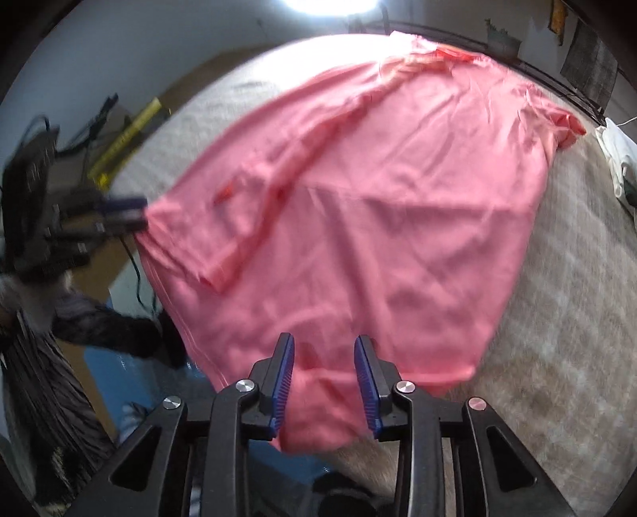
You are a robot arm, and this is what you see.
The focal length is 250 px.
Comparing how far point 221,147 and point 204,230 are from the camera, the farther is point 221,147.
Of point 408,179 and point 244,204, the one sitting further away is point 244,204.
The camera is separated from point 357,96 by 20.2 cm.
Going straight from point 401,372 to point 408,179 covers 12.9 cm.
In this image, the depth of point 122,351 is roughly 37.1 cm.
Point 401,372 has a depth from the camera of 12.0 cm.
